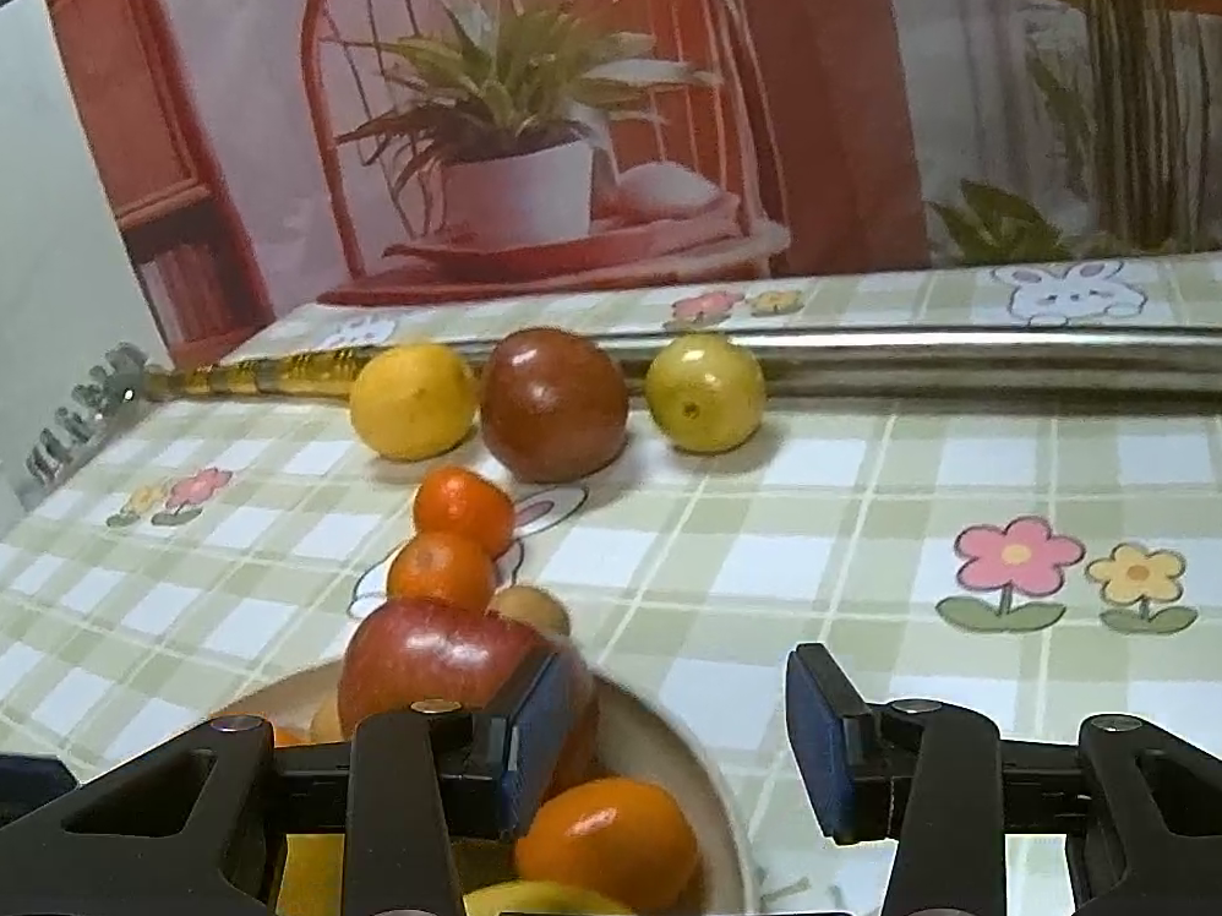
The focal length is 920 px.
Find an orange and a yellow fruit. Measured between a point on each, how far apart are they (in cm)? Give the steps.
Orange: pixel (456, 503), depth ≈ 32.2 cm
Yellow fruit: pixel (414, 398), depth ≈ 39.4 cm
Difference in the image plane ≈ 5.6 cm
Depth difference = 39.4 − 32.2 = 7.2 cm
Straight-line distance = √(difference in the image plane² + depth difference²) = √(5.6² + 7.2²) = 9.1 cm
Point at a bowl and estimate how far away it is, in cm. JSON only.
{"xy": [639, 741], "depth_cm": 21.6}
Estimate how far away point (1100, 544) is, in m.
0.270
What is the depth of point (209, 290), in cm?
90.6
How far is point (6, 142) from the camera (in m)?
1.104
